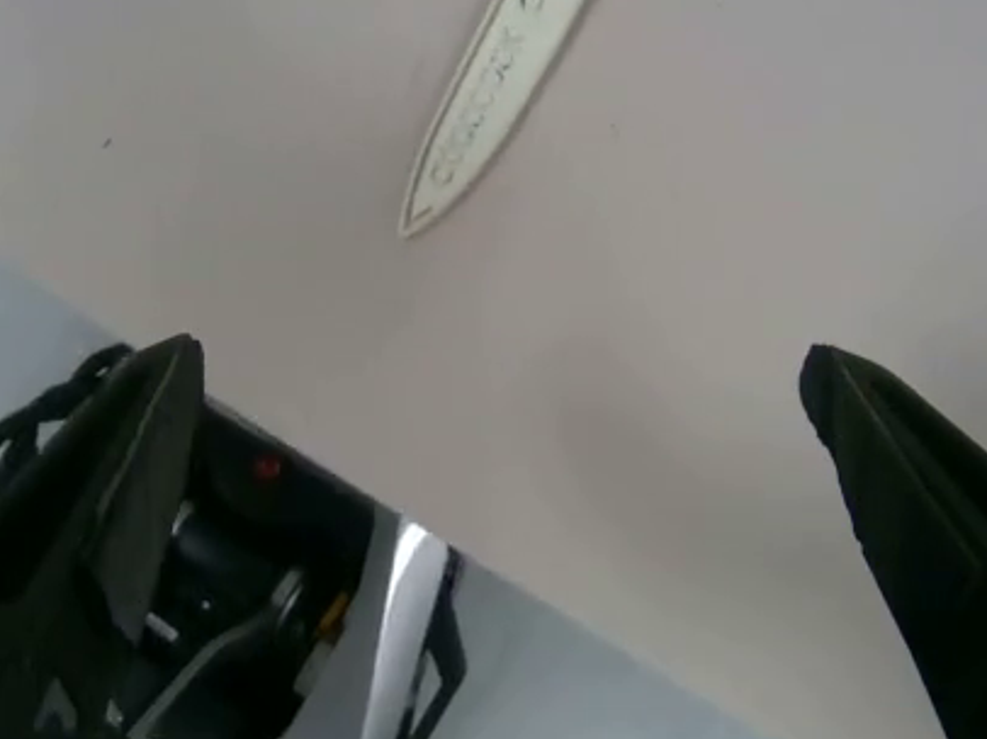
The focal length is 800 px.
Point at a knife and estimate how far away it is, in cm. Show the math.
Pixel: (502, 71)
Opposite edges: (457, 67), (528, 104)
Apparent size = √((528 - 457)² + (104 - 67)²) = 80 px
Actual size ≈ 2.9 cm
Depth = focal length × actual size / apparent size = 800 × 2.9 / 80 = 29.0 cm
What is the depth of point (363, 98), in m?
0.29
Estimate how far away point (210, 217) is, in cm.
29.1
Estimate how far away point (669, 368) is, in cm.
27.0
